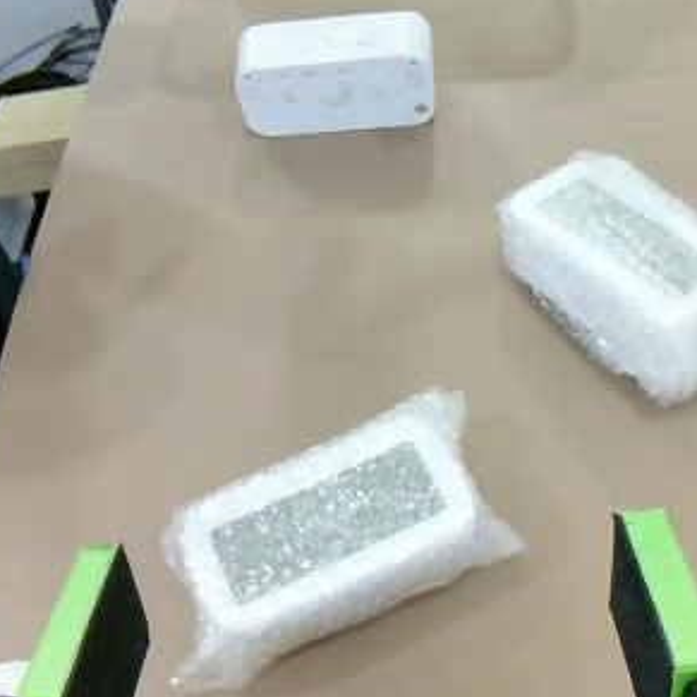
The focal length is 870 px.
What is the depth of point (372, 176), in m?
0.593
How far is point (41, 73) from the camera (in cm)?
202.0
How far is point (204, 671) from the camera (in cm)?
38.3
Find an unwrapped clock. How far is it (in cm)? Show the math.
Pixel: (336, 77)
Edges: (234, 83), (433, 66)
Size in the image = √((433 − 234)² + (83 − 66)²) = 200 px
Physical size ≈ 13.5 cm
Depth = focal length × physical size / size in the image = 870 × 13.5 / 200 = 58.7 cm
